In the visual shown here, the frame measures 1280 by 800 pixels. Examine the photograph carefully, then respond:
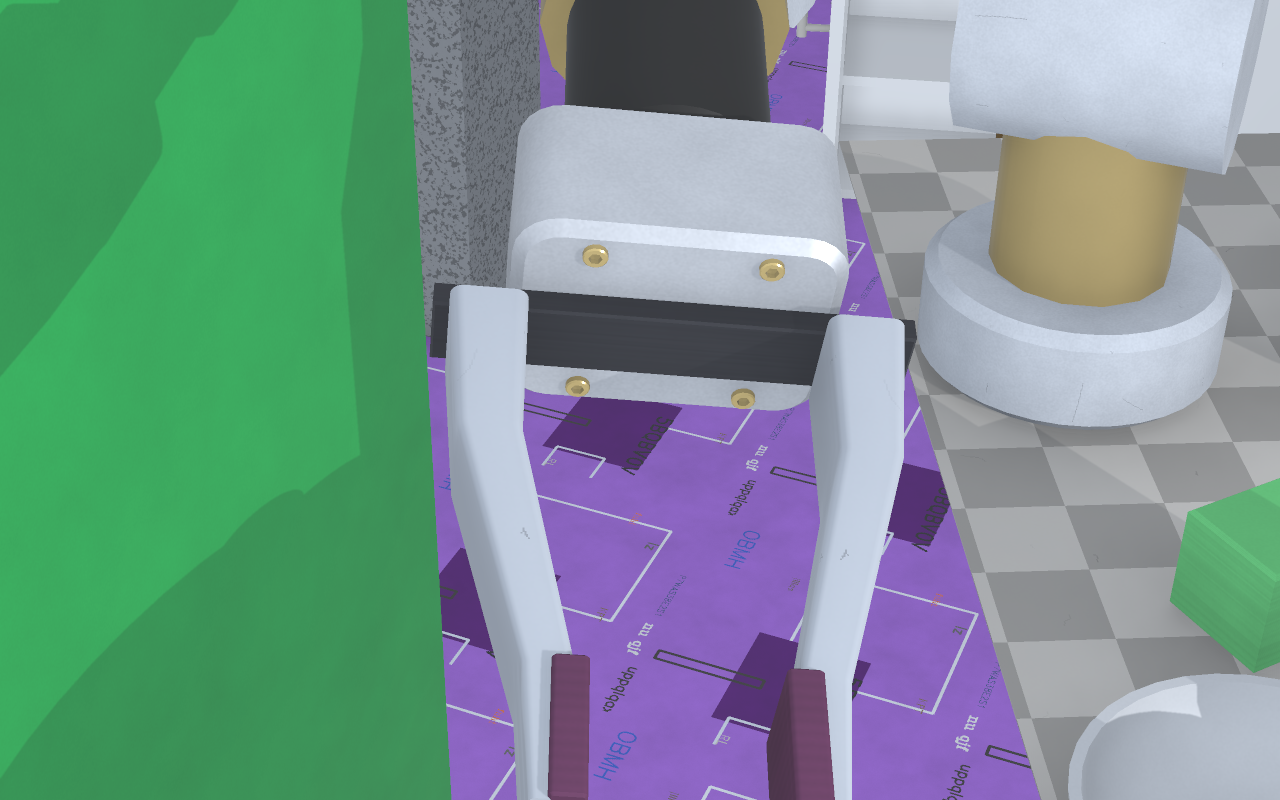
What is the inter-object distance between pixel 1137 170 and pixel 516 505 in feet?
1.037

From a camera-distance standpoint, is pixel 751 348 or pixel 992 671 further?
pixel 992 671

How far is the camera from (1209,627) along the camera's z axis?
21.97 inches

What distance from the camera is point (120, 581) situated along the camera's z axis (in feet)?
2.175

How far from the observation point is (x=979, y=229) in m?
0.674

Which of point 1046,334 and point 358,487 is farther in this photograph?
point 358,487

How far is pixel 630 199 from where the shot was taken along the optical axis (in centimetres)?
39.3

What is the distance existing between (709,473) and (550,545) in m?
0.203

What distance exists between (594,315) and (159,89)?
0.896ft

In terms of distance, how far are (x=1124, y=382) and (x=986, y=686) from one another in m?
1.293

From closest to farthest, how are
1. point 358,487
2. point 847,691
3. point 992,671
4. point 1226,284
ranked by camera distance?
point 847,691, point 1226,284, point 358,487, point 992,671

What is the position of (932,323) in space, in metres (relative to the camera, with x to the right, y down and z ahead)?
(0.093, -0.024, 0.656)

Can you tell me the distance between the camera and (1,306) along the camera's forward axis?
0.572 m

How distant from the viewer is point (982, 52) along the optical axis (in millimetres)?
593

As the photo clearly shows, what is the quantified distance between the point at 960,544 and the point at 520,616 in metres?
1.748

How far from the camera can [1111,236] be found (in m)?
0.620

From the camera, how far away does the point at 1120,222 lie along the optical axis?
2.028 feet

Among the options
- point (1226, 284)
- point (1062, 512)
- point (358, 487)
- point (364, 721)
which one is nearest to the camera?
point (1062, 512)

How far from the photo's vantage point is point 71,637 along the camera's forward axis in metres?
0.644

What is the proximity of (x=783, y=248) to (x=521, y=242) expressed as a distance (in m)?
0.050

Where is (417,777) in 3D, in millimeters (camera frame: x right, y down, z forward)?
(-101, 172, 938)

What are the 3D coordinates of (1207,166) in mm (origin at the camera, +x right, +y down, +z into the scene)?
(165, -68, 597)
